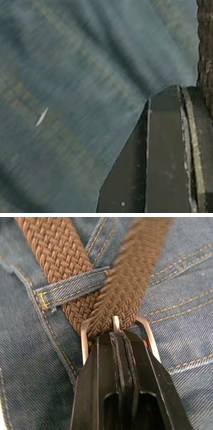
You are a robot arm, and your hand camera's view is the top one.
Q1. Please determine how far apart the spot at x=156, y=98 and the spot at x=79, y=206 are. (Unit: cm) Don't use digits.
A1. Nine centimetres

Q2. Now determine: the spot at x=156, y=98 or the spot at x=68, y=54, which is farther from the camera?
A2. The spot at x=68, y=54

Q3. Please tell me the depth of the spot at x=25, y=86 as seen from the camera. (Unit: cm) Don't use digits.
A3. Sixteen centimetres

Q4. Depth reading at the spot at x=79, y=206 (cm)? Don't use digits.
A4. Sixteen centimetres

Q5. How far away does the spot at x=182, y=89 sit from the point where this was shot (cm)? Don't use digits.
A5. Eight centimetres

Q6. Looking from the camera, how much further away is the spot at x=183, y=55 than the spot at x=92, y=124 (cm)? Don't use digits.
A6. Three centimetres

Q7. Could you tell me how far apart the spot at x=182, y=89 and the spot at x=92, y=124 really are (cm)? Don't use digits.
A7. Nine centimetres

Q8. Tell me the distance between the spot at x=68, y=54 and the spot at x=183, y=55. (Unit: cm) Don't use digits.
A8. Six centimetres

